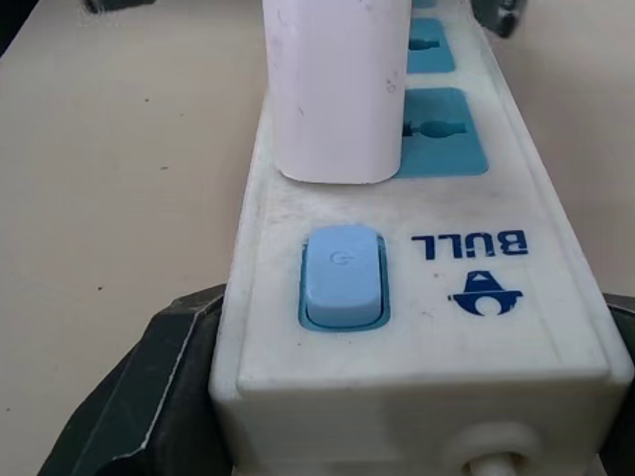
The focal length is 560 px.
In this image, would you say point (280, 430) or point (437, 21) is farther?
point (437, 21)

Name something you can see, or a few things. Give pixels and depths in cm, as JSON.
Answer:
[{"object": "blue switch", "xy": [342, 277], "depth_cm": 7.7}]

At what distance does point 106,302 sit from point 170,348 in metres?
0.06

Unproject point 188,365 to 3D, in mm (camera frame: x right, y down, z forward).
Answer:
(-16, 16, 70)

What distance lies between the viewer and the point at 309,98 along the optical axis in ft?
0.29

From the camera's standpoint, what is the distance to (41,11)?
0.25m

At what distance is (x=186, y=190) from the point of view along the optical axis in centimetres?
16.0

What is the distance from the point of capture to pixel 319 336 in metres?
0.07

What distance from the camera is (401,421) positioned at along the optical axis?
0.234 feet

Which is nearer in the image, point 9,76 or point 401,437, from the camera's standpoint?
point 401,437

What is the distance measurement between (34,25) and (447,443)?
244mm

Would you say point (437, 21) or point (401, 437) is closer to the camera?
point (401, 437)

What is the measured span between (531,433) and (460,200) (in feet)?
0.13

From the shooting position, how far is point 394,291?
0.08 m

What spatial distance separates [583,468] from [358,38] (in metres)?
0.07

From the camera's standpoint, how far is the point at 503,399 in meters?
0.07

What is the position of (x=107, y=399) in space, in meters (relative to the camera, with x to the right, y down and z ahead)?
(-0.024, 0.019, 0.065)

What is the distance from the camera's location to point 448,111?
0.366 ft
